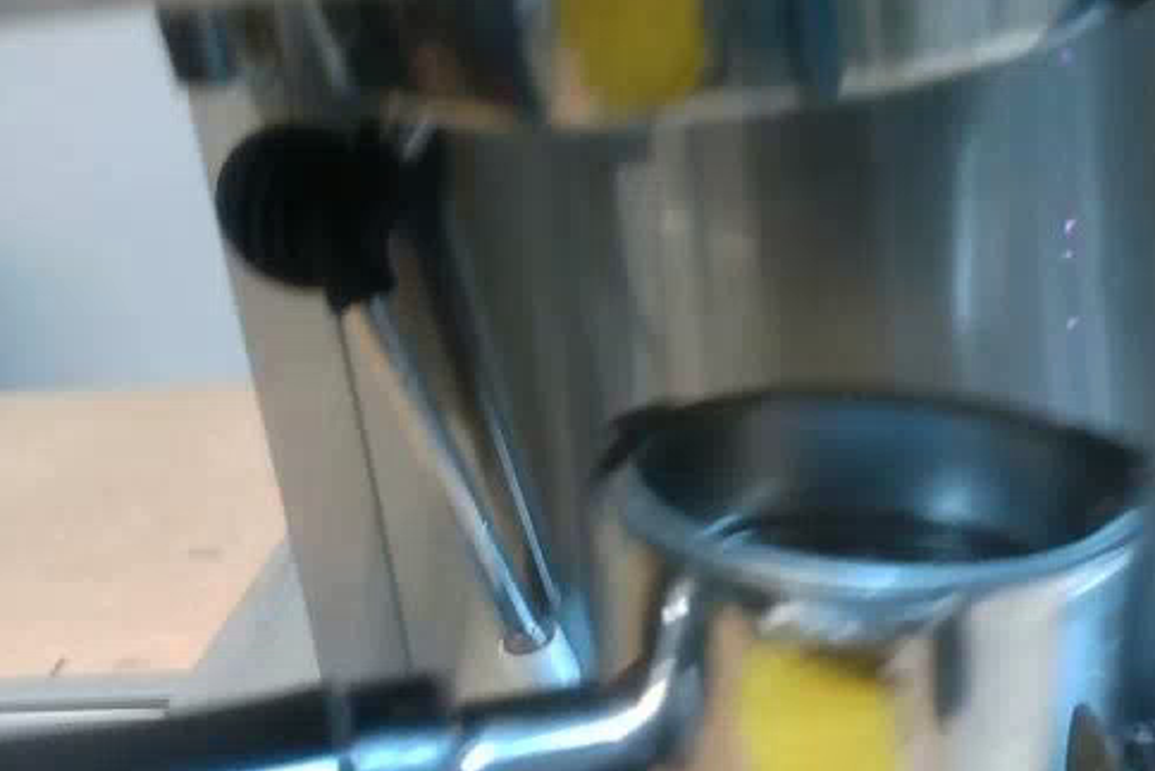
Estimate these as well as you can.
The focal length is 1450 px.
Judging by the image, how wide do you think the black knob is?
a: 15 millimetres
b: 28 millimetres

b: 28 millimetres

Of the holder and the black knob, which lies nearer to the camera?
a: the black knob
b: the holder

b: the holder

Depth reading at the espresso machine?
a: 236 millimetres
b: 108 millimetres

a: 236 millimetres

